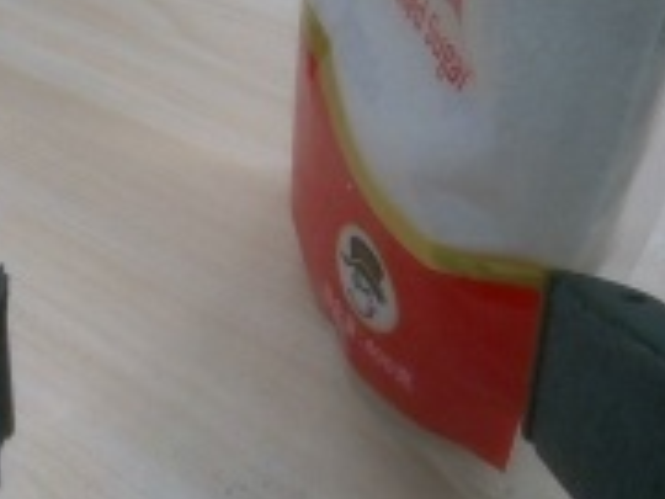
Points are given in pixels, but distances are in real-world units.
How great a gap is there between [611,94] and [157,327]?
12.6 centimetres

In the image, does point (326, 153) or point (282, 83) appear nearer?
point (326, 153)

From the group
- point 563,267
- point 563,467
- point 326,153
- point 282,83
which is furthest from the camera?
point 282,83

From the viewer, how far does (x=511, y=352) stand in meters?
0.145

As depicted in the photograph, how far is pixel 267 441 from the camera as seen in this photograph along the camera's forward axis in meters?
0.178

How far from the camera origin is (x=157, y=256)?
0.714 ft

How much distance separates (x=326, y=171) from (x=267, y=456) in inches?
2.48

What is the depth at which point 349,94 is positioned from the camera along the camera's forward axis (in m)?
0.155

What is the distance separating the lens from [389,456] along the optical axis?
178 millimetres

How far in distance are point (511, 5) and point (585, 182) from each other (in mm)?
27

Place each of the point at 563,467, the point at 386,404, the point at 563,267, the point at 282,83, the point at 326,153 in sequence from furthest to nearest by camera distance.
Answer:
the point at 282,83 > the point at 386,404 > the point at 326,153 > the point at 563,267 > the point at 563,467

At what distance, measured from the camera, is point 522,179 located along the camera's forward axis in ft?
0.402

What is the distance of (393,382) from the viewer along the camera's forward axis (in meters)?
0.172

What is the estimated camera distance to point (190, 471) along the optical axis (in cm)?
17.1

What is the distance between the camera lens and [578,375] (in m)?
0.097

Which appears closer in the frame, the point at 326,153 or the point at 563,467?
the point at 563,467

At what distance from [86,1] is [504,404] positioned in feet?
0.836

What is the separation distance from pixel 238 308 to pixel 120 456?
5.1cm

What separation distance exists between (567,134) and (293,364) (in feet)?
0.324

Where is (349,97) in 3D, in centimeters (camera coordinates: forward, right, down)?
(15.5, 0.2, -2.9)

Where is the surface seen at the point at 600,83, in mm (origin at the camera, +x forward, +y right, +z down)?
(109, 33, -21)

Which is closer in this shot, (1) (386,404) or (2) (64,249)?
(1) (386,404)

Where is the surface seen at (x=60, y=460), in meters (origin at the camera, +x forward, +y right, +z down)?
(0.170, -0.060, 0.047)
